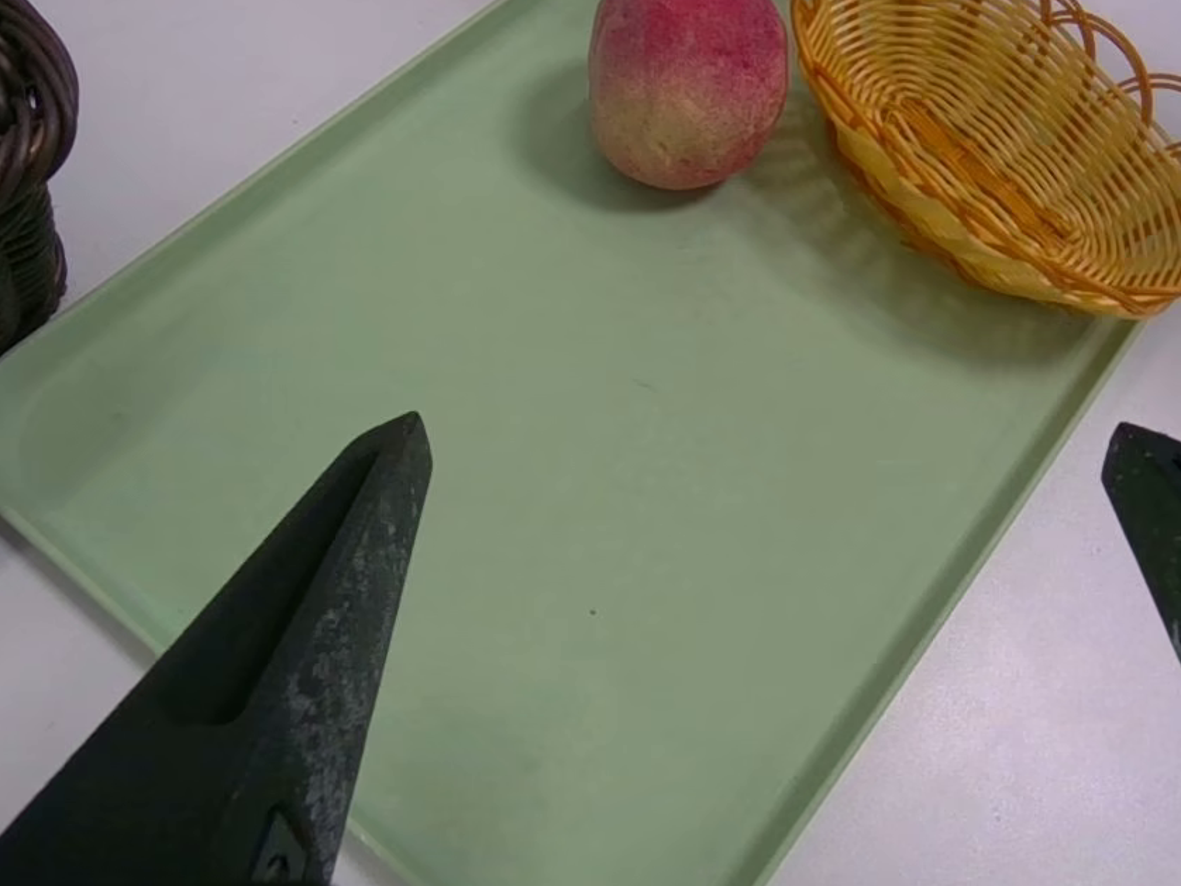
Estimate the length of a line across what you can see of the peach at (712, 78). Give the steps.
Actual span ~ 6.6 cm
Edges: (588, 78), (788, 78)
Span in pixels = 788 - 588 = 200 px
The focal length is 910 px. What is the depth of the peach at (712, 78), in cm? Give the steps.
Distance from the camera = focal length * actual span / span in pixels = 910 * 6.6 / 200 = 30.0 cm
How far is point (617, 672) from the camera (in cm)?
27.4
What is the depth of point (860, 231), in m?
0.347
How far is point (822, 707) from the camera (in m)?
0.281
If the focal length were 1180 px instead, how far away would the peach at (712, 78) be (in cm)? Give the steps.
Distance from the camera = focal length * actual span / span in pixels = 1180 * 6.6 / 200 = 38.9 cm
